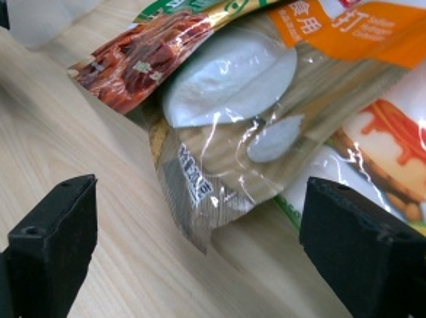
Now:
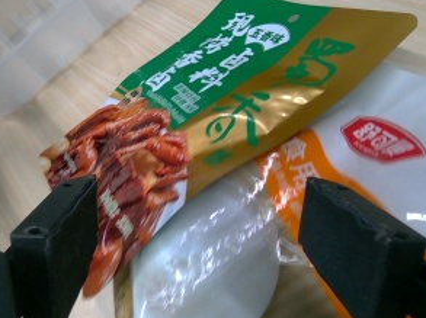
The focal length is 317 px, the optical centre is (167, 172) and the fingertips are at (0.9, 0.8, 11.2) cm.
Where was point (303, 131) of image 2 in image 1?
out of view
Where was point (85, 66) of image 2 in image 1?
[107, 9]
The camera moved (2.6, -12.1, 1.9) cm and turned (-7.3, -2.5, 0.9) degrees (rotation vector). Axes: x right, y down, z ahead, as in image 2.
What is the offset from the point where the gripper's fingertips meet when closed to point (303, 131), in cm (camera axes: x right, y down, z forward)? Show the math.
Same point in image 1: out of view, so can't triangulate
Depth ≈ 16.8 cm
Right of the camera = (x - centre x) · depth / focal length = (303 - 167) · 16.8 / 317 = 7.2 cm
Down from the camera = (y - centre y) · depth / focal length = (131 - 172) · 16.8 / 317 = -2.2 cm
From the fingertips = (right, down, depth) - fingertips = (7.2, -2.2, 16.8) - (0.9, 0.8, 11.2) = (6.3, -3.0, 5.6) cm
Would the fingertips close on that exact spot? no
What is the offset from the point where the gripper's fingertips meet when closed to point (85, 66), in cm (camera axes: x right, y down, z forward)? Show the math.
Same point in image 1: (107, 9)
Lens distortion: small
Without the rotation = (107, 9) rotated by (7.3, 2.5, -0.9) degrees = (114, -43)
Parallax in y = -43 - 66 = -109 px
Pixels from centre = -43 - 172 = -215 px
Depth = (focal length · move down - pixels from centre · move ahead) / parallax = (317 · (-12.1) - (-215) · 1.9) / (-109) = (-3835.7 - (-408.5)) / (-109) = -3427.2 / (-109) = 31.4 cm
Right of the camera ≈ -8.2 cm
Down from the camera ≈ -10.7 cm
From the fingertips = (right, down, depth) - fingertips = (-8.2, -10.7, 31.4) - (0.9, 0.8, 11.2) = (-9.1, -11.5, 20.2) cm
Would the fingertips close on that exact spot? no
